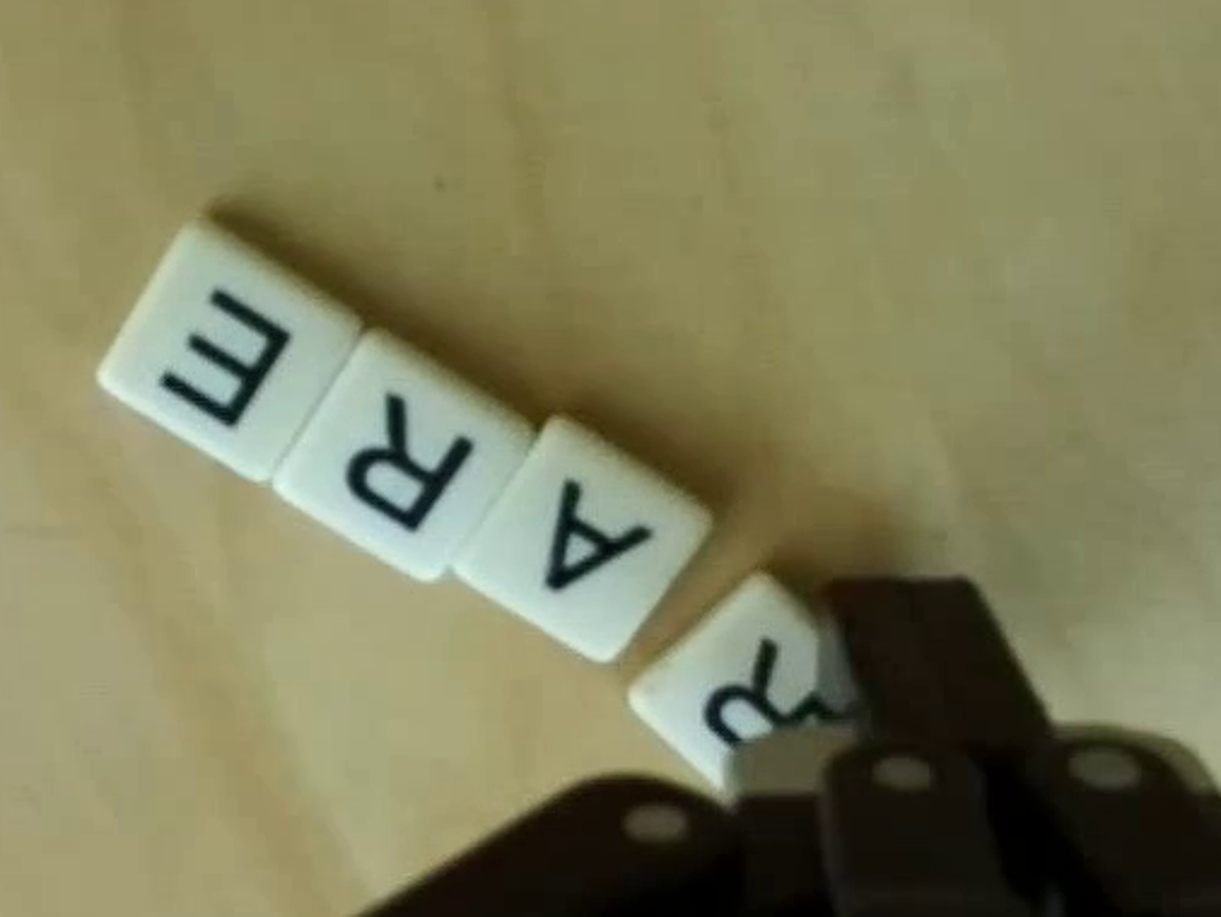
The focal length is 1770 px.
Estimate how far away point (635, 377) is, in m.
0.163
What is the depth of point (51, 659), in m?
0.175
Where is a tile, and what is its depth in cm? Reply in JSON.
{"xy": [587, 536], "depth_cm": 16.4}
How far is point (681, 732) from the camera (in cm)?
17.3
